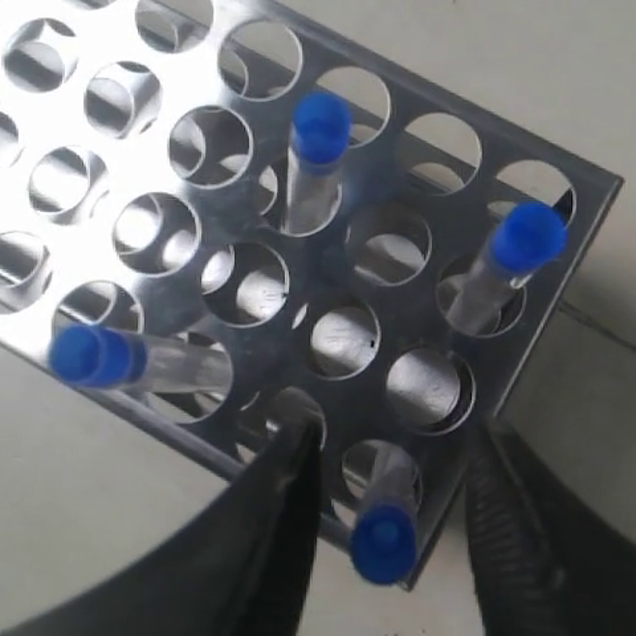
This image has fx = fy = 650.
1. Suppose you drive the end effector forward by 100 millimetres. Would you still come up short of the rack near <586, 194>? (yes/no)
No
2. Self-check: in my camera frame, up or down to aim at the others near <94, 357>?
It's up.
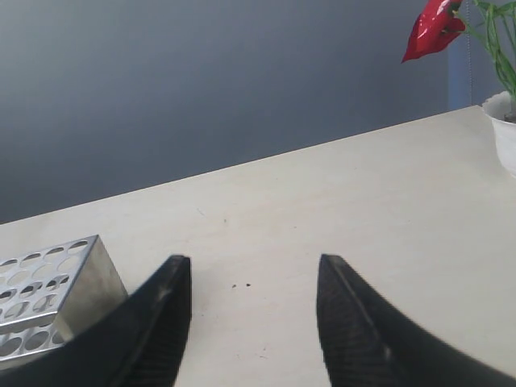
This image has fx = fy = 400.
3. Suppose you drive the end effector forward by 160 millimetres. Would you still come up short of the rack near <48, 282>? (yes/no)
Yes
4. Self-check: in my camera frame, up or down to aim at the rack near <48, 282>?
It's down.
